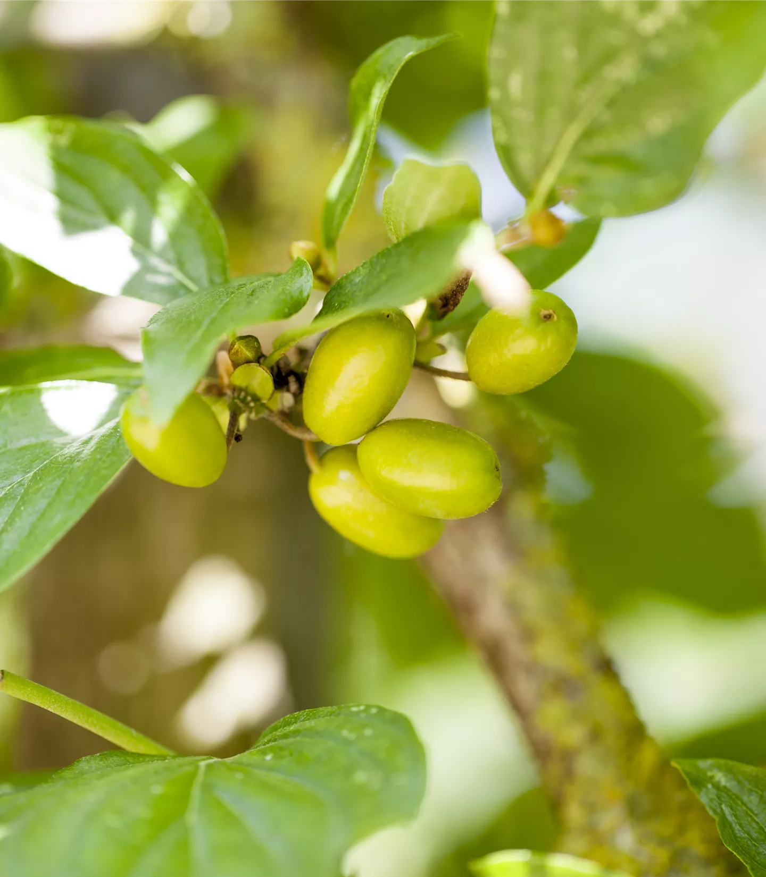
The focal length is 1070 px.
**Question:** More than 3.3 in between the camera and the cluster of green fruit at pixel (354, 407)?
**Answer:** Yep.

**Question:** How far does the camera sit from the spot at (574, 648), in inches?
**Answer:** 7.3

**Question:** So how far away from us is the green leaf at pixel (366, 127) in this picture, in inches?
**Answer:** 4.9

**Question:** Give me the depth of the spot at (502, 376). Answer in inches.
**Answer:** 4.8

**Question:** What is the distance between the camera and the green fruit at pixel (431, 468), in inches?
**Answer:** 4.6

